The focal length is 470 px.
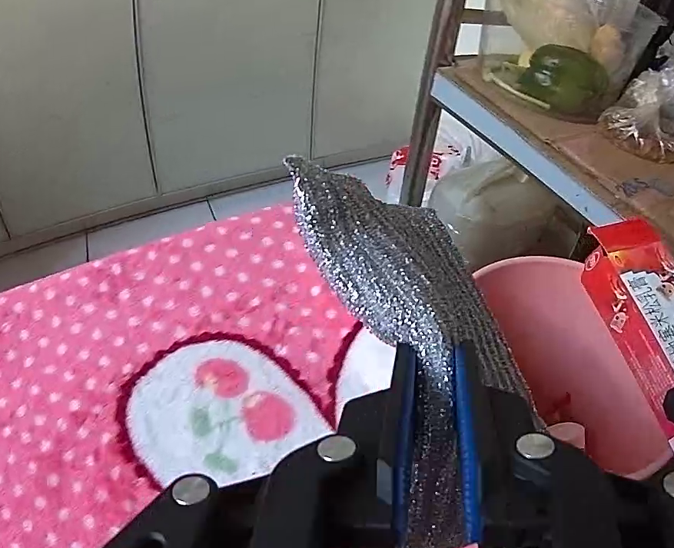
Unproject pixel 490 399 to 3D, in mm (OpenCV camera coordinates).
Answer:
(31, 27, 93)

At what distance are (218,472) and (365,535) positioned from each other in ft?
0.637

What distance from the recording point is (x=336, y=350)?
0.292 meters

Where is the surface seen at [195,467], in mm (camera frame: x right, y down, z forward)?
(-81, 105, 239)

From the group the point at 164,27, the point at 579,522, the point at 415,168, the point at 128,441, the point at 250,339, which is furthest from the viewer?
the point at 164,27

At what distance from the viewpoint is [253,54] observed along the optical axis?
92.4cm

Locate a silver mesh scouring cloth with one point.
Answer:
(399, 277)

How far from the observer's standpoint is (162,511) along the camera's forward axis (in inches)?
2.74

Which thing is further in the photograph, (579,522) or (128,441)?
(128,441)

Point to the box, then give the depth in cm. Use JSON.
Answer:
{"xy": [658, 340], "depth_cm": 18.5}

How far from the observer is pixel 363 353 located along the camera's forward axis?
286 mm

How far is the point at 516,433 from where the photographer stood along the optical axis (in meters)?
0.082

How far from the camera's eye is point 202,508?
0.231 ft

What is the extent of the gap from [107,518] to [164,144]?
2.987 ft

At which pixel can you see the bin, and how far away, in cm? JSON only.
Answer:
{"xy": [546, 317], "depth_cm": 44.1}

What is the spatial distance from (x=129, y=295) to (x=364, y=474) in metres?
0.274

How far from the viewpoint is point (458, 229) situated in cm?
63.4

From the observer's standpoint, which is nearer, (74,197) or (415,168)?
(415,168)

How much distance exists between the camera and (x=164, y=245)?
332 millimetres

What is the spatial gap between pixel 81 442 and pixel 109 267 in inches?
4.97

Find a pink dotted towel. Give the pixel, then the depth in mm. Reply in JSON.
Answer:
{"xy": [55, 410], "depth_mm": 250}
